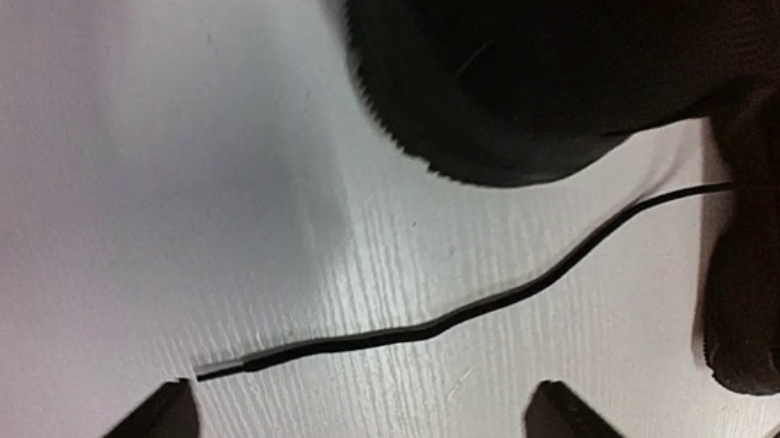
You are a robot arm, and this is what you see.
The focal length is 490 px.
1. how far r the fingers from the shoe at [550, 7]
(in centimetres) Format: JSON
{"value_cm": 9.0}
